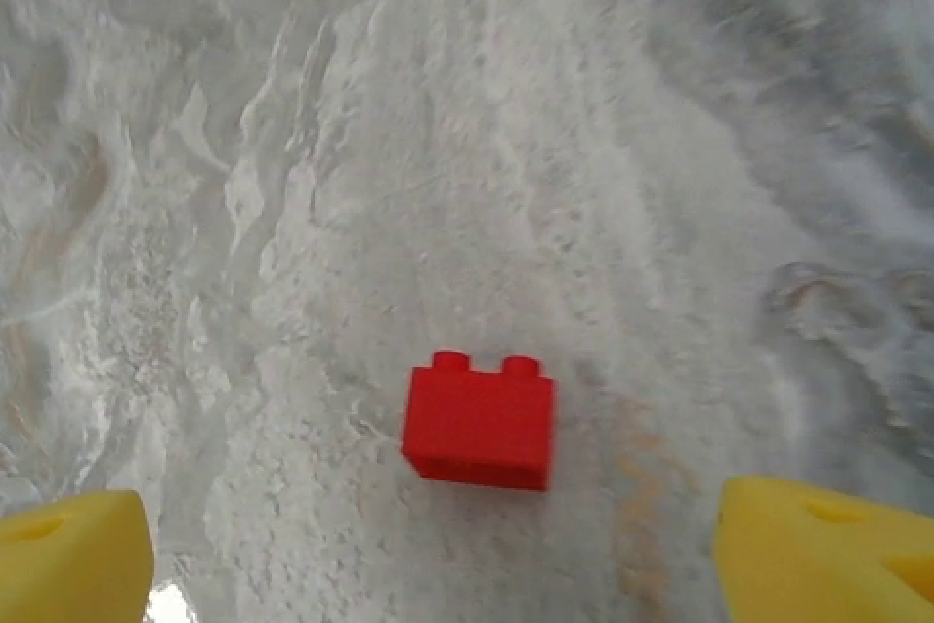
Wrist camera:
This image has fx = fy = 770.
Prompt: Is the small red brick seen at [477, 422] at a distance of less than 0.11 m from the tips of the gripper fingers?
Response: Yes.

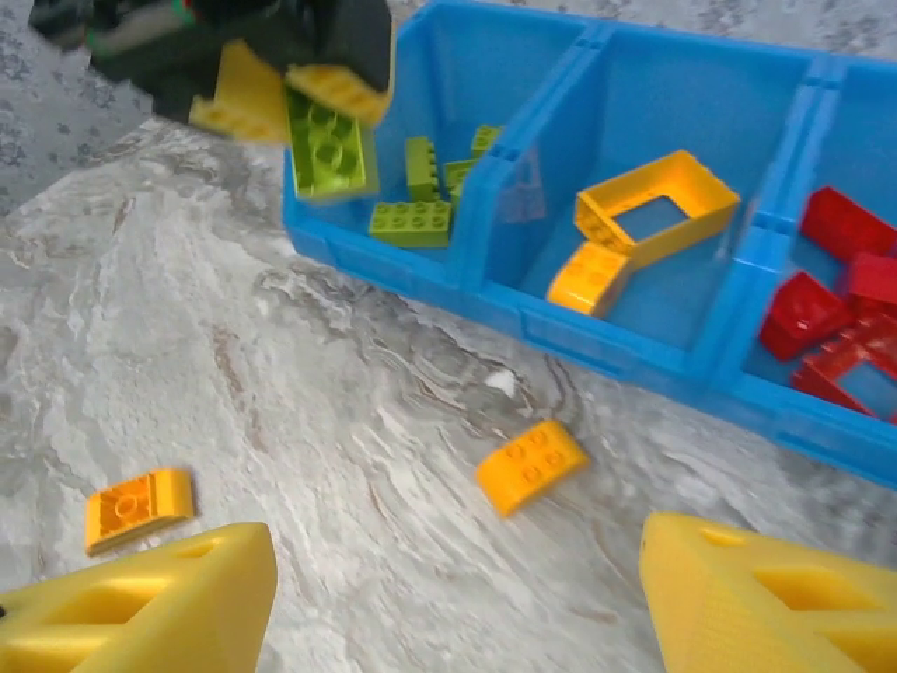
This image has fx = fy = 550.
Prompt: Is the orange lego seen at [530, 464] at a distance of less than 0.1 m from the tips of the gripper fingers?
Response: No.

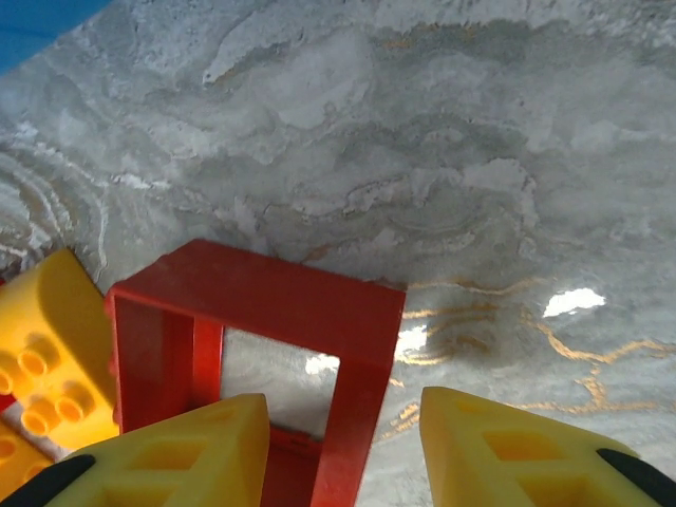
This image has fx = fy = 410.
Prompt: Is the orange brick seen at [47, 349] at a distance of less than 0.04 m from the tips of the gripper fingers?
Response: No.

